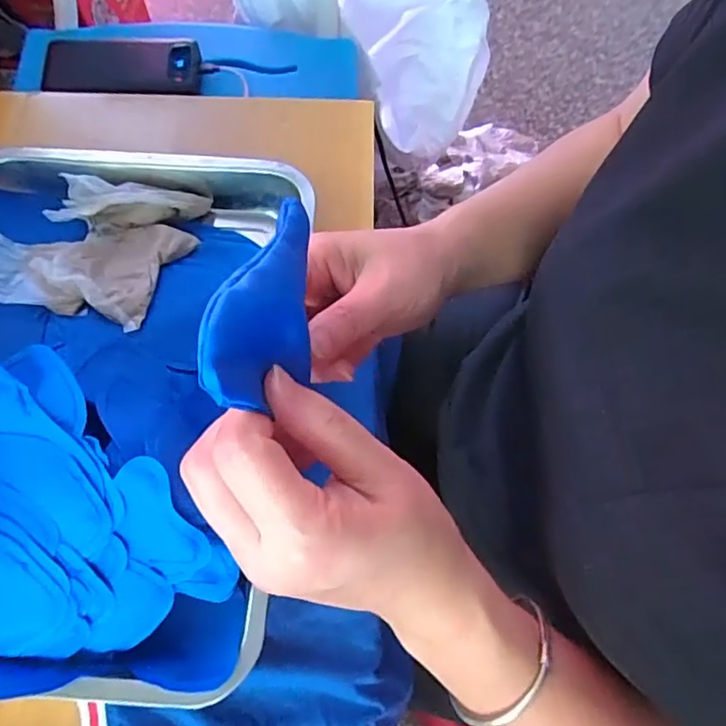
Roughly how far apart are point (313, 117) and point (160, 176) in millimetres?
166

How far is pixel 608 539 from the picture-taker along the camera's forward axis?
0.204 metres

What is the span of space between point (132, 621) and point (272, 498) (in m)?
0.189

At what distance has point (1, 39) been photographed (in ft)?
3.554

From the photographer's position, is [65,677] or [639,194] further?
[65,677]

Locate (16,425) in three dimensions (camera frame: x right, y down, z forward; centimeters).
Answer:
(-17.9, 3.2, 28.9)

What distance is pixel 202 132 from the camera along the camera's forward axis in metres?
0.536

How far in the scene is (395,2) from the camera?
0.769 metres

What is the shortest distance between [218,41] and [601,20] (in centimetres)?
144.7

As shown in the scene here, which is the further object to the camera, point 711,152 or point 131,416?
point 131,416

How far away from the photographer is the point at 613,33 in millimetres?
1638

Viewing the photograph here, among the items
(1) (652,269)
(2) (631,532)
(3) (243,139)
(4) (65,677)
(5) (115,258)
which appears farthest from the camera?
(3) (243,139)

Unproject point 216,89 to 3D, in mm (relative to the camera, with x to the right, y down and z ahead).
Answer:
(-170, -317, 646)

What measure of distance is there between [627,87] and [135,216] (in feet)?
4.855

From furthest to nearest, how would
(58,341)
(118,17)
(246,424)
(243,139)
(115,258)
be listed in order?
(118,17), (243,139), (115,258), (58,341), (246,424)

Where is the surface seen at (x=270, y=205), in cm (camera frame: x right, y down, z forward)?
(-7.3, -12.4, 44.1)

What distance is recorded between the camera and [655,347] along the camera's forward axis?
0.731ft

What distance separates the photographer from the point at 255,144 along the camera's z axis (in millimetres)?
556

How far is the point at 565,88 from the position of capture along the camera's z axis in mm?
1391

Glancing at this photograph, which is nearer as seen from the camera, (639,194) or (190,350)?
(639,194)

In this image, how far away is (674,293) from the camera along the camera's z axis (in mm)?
222

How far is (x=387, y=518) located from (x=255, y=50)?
702 millimetres

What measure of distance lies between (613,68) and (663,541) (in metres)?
1.686
